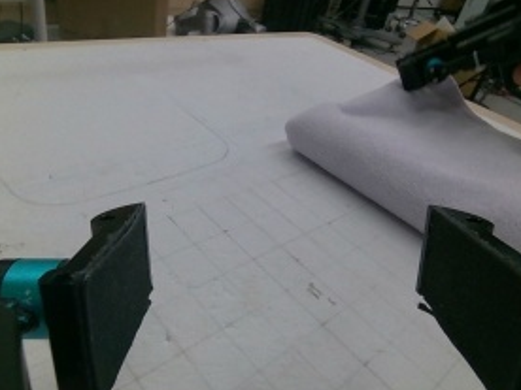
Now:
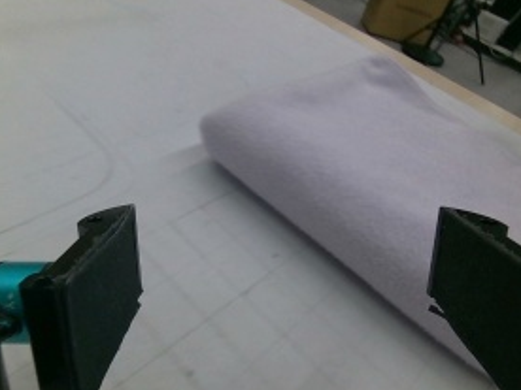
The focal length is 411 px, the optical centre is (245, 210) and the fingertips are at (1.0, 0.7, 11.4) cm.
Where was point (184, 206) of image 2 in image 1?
[280, 173]
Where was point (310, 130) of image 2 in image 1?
[367, 126]
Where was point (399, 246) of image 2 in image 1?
[434, 197]
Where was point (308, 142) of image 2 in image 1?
[366, 132]
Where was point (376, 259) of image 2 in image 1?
[418, 208]
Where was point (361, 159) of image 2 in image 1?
[406, 146]
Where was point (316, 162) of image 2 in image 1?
[371, 145]
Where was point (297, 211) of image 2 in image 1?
[359, 178]
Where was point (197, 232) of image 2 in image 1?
[292, 188]
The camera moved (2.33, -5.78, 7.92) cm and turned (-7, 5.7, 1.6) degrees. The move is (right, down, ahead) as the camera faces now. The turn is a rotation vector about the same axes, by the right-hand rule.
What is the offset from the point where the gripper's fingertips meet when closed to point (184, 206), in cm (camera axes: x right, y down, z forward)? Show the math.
Same point in image 1: (280, 173)
Lens distortion: small
Corrected for the turn = (280, 173) rotated by (7, -5.7, -1.6) degrees = (237, 121)
Shift in y = 121 - 206 = -85 px
Pixels from centre = 121 - 210 = -89 px
Depth = (focal length * move down - pixels from centre * move ahead) / shift = (411 * (-5.78) - (-89) * 7.92) / (-85) = (-2375.58 - (-704.88)) / (-85) = -1670.7 / (-85) = 19.7 cm
Right of the camera = (x - centre x) * depth / focal length = (184 - 245) * 19.7 / 411 = -2.9 cm
Down from the camera = (y - centre y) * depth / focal length = (206 - 210) * 19.7 / 411 = -0.2 cm
Offset = (right, down, depth) - fingertips = (-2.9, -0.2, 19.7) - (1.0, 0.7, 11.4) = (-3.9, -0.9, 8.3) cm
Is that point where the fingertips would close? no
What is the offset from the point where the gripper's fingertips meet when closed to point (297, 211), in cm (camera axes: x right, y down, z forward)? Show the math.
Same point in image 1: (359, 178)
Lens distortion: small
Corrected for the turn = (359, 178) rotated by (7, -5.7, -1.6) degrees = (316, 125)
Shift in y = 125 - 211 = -86 px
Pixels from centre = 125 - 210 = -85 px
Depth = (focal length * move down - pixels from centre * move ahead) / shift = (411 * (-5.78) - (-85) * 7.92) / (-86) = (-2375.58 - (-673.2)) / (-86) = -1702.38 / (-86) = 19.8 cm
Right of the camera = (x - centre x) * depth / focal length = (297 - 245) * 19.8 / 411 = 2.5 cm
Down from the camera = (y - centre y) * depth / focal length = (211 - 210) * 19.8 / 411 = 0.0 cm
Offset = (right, down, depth) - fingertips = (2.5, 0.0, 19.8) - (1.0, 0.7, 11.4) = (1.5, -0.7, 8.4) cm
Is that point where the fingertips would close? no
